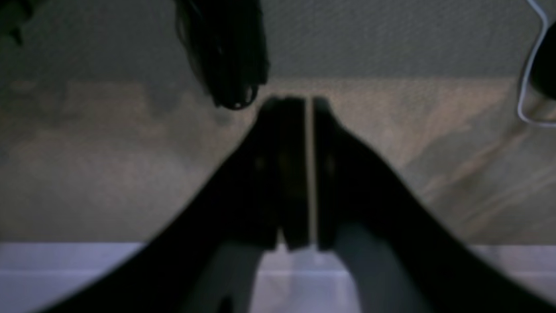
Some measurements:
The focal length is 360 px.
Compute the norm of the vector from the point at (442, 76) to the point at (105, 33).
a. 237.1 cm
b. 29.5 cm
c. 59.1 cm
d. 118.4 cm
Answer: c
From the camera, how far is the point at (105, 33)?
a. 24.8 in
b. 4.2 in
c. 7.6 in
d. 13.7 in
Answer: a
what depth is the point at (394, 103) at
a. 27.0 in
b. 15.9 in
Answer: a
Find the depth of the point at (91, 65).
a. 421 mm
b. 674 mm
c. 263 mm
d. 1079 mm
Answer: b
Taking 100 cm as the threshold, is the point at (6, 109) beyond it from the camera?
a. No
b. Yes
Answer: a
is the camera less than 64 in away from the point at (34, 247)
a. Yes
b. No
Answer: a
